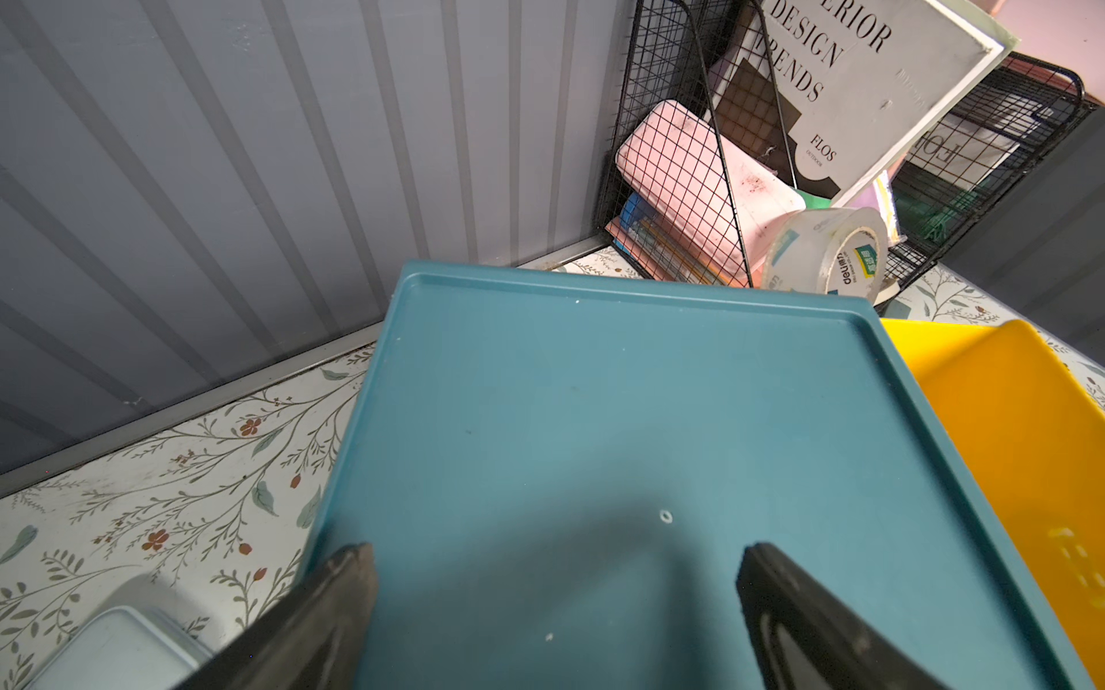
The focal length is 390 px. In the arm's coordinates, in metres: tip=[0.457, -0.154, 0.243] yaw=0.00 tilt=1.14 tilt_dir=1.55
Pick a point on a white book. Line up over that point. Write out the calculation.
White book: at (876, 63)
Where the gripper would land: (550, 568)
Error right in the picture ≈ 0.246 m
Error up in the picture ≈ 0.313 m
Picture right, in the arm's axes = (cos(yaw), sin(yaw)) = (cos(0.00), sin(0.00)) = (1.000, 0.000)
Picture up, in the arm's axes = (-sin(yaw), cos(yaw)) = (0.000, 1.000)
Move = error right × picture right + error up × picture up = 0.246 × (1.000, 0.000) + 0.313 × (0.000, 1.000) = (0.246, 0.313) m
Goal = tip + move = (0.457, -0.154) + (0.246, 0.313) = (0.703, 0.159) m
Distance to move = √(0.246² + 0.313²) = 0.398 m
Lined up before the move (within 0.02 m)? 0.398 ≥ 0.02, so no
